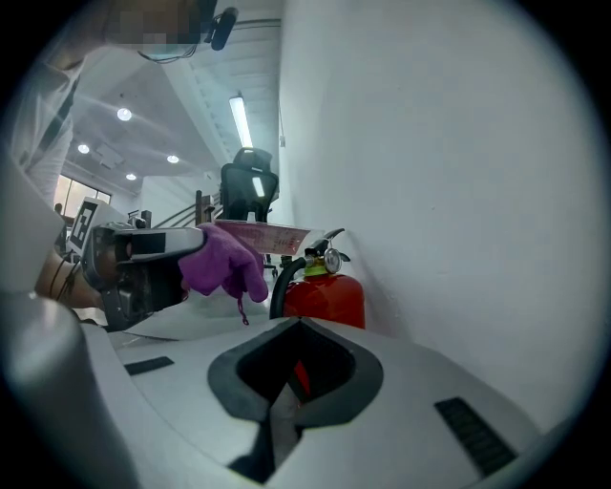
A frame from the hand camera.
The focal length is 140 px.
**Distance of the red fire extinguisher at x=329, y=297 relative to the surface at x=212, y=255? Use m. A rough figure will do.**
Approx. 0.14 meters

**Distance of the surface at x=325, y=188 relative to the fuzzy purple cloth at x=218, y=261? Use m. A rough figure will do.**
Approx. 0.34 meters

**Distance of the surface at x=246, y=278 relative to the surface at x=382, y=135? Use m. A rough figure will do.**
Approx. 0.24 meters

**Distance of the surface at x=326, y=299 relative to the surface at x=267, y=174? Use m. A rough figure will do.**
Approx. 1.26 meters

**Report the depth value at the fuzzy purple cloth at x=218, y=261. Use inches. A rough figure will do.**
Approx. 5 inches

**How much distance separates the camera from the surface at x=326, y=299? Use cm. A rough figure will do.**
Approx. 17 centimeters

